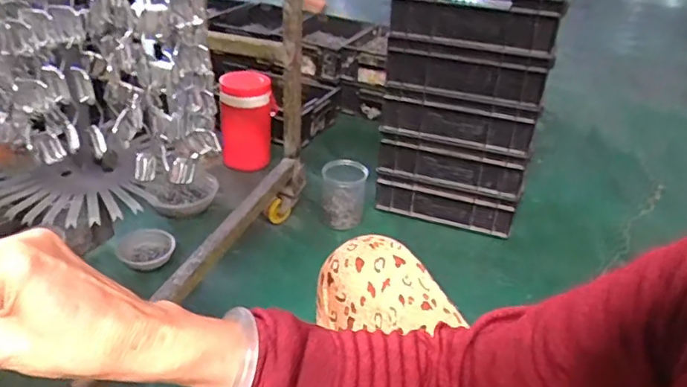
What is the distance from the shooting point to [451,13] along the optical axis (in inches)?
46.34

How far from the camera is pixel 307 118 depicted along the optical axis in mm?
1581

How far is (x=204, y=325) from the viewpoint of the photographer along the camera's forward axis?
0.308 meters

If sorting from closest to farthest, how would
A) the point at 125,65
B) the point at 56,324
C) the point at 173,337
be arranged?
the point at 56,324 → the point at 173,337 → the point at 125,65

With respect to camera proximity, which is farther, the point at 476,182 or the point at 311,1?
the point at 311,1

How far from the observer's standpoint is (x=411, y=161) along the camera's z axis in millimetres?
1277

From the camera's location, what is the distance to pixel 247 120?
1.446 m

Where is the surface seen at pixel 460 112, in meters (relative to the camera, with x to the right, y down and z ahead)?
(0.255, -0.175, 1.201)

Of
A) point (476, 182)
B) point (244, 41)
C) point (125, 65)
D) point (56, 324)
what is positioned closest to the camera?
point (56, 324)

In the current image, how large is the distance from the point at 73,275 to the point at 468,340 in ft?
0.780

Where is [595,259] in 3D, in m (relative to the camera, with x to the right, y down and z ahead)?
(0.587, 0.154, 1.288)

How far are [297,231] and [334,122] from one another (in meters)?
0.535

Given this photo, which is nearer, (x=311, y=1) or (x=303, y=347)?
(x=303, y=347)

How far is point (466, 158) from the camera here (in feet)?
4.041

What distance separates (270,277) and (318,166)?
42.1 centimetres

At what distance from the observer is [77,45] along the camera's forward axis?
1.529ft

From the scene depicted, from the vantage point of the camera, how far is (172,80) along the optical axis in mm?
535

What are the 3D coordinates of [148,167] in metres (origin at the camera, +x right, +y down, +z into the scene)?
(-0.198, -0.027, 0.559)

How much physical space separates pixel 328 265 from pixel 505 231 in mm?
823

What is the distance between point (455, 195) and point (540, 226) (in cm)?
24.5

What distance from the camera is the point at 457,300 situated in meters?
1.184

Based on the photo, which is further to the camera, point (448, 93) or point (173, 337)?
point (448, 93)

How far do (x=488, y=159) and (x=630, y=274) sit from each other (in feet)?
3.120
